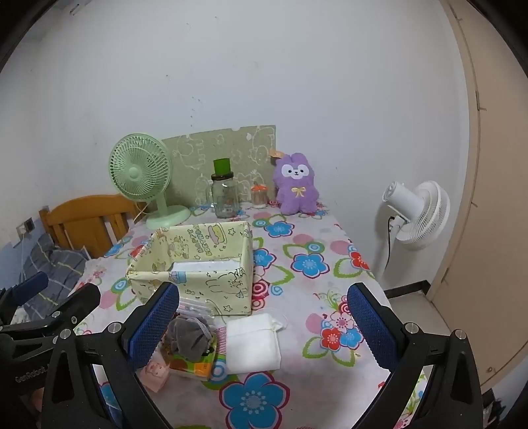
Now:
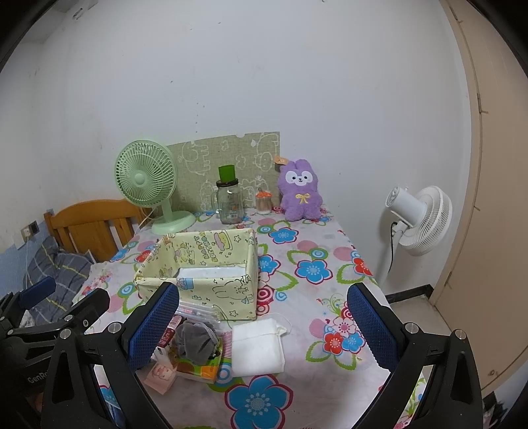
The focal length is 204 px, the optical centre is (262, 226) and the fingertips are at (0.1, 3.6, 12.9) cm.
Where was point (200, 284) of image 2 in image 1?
[193, 278]
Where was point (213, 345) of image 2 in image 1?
[206, 341]
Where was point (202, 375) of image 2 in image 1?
[196, 372]
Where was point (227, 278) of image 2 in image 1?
[220, 271]
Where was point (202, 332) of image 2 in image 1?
[195, 327]
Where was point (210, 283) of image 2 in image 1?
[203, 277]
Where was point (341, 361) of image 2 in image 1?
[339, 357]
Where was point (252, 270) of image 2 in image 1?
[247, 263]
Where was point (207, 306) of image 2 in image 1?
[200, 300]
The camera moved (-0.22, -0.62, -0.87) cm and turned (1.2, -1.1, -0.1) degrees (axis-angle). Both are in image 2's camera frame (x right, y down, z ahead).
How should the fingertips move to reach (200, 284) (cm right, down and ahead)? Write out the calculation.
In image 1: (193, 278)
Lens distortion: small
With the camera's turn undone = (193, 278) rotated by (-1.2, 1.1, 0.1) degrees = (197, 282)
Disparity in x = 197 - 200 = -3 px, too small to triangulate
Depth by eye ≈ 27.5 cm
Right of the camera ≈ -9.0 cm
Down from the camera ≈ 8.4 cm
From the fingertips = (right, down, depth) - fingertips = (-9.0, 8.4, 27.5) - (0.1, 3.6, 12.9) = (-9.1, 4.8, 14.6) cm
If I closed now, would that point be between the fingertips? no
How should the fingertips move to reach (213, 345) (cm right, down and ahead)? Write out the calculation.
In image 1: (206, 341)
Lens distortion: too large to triangulate
Depth by eye ≈ 23.8 cm
Right of the camera ≈ -6.8 cm
Down from the camera ≈ 16.3 cm
From the fingertips = (right, down, depth) - fingertips = (-6.8, 16.3, 23.8) - (0.1, 3.6, 12.9) = (-6.9, 12.7, 10.9) cm
If I closed now, would that point be between the fingertips? no
